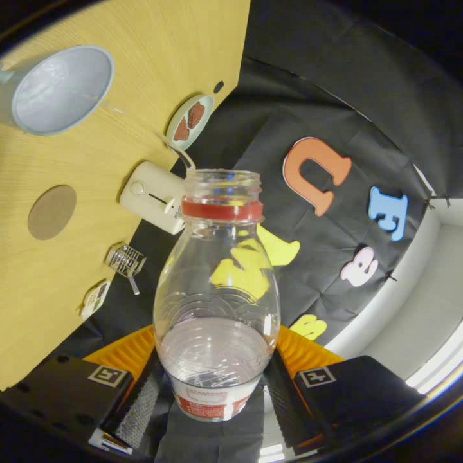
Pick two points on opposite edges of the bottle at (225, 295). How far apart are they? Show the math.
Real size ≈ 5.4 cm
Edges: (155, 295), (278, 295)
Size in the image = 278 - 155 = 123 px
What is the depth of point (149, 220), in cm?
46.7
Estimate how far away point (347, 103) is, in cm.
65.5
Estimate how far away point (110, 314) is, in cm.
90.6
